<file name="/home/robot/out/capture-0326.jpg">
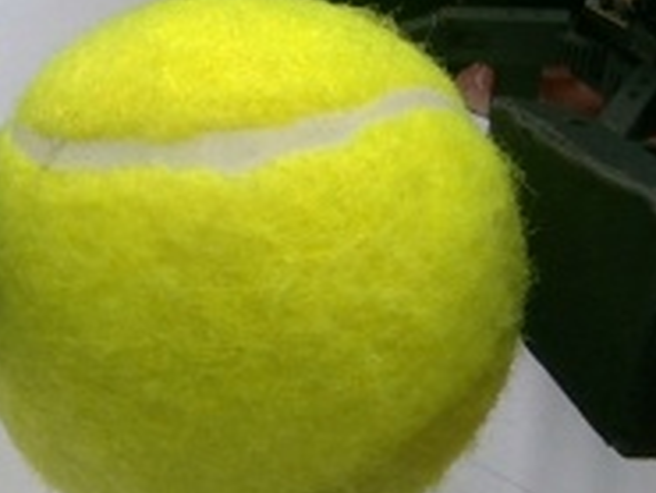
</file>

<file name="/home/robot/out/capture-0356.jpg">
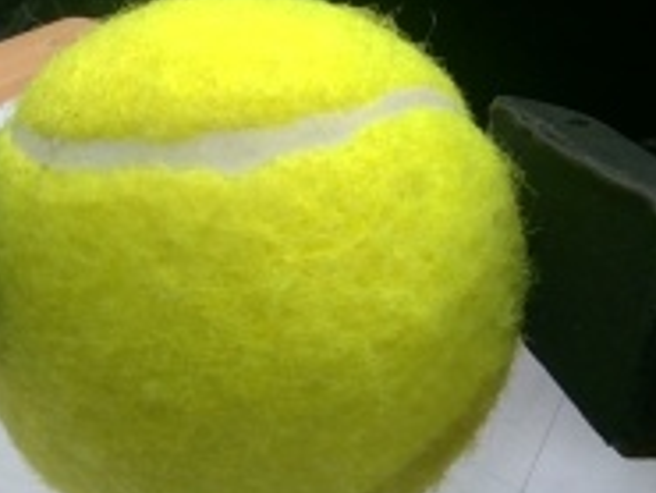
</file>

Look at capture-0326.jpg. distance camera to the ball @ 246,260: 57 millimetres
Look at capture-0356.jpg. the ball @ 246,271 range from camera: 57 millimetres
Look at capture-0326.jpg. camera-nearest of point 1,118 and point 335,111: Point 335,111
